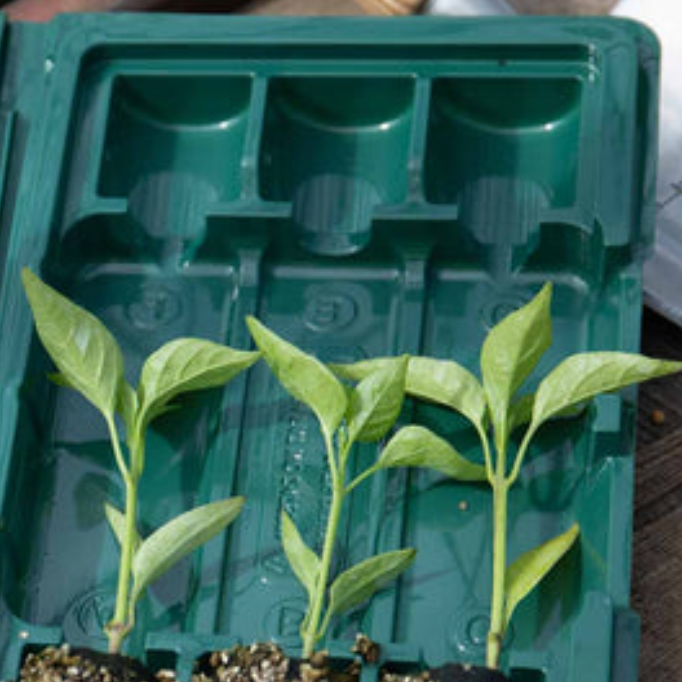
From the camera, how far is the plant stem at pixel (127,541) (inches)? roughly 23.8 inches
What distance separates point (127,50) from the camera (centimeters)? roughly 68.2 centimeters
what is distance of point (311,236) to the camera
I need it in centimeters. roughly 66.9 centimeters
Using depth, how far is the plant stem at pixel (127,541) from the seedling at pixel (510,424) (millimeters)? roughly 98 millimeters
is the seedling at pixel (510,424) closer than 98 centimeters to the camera yes
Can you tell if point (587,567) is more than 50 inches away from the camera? no
